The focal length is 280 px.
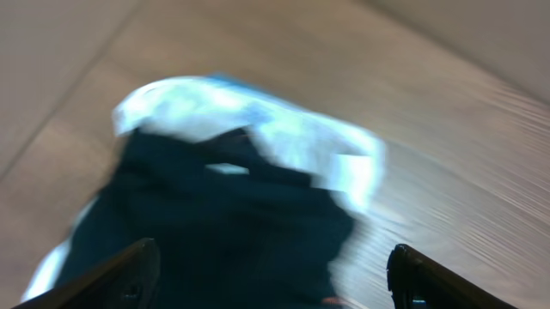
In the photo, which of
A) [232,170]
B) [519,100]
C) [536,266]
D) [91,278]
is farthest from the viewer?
[519,100]

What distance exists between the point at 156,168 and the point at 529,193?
0.48 m

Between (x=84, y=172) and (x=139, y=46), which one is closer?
(x=84, y=172)

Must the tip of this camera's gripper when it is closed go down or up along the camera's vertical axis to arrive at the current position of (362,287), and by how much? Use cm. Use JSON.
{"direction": "down", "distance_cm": 13.1}

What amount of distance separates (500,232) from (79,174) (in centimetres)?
55.5

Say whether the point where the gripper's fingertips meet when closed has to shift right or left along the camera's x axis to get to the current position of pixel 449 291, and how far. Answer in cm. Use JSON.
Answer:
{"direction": "right", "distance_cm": 4.1}

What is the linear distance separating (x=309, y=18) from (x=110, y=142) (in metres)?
0.33

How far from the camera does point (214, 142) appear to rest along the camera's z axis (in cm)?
29.8

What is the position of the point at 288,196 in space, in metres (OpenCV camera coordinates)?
(0.013, 0.042, 0.289)

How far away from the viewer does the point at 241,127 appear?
302 mm

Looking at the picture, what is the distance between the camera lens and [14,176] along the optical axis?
0.34 metres

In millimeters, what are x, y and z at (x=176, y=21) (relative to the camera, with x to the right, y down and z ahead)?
(-142, -192, 396)

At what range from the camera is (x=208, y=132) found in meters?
0.30

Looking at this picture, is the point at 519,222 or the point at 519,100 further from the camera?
the point at 519,100

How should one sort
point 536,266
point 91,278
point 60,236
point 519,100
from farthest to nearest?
point 519,100 → point 536,266 → point 60,236 → point 91,278

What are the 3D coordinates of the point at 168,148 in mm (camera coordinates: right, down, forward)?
(-111, -8, 290)

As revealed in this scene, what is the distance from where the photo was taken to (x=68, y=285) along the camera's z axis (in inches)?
2.41

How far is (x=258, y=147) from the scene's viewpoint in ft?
0.99

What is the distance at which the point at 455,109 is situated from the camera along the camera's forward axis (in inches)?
15.69

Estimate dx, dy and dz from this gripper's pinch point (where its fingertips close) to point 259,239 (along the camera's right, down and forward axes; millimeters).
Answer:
(-15, 50, 183)

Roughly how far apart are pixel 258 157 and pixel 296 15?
24.1cm

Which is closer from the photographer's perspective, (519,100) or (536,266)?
(536,266)

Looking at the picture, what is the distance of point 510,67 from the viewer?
40.1 cm

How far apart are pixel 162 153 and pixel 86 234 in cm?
10.1

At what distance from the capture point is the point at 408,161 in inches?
14.94

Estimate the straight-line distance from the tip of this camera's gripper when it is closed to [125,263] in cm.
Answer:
4.5

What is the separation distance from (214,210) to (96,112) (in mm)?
227
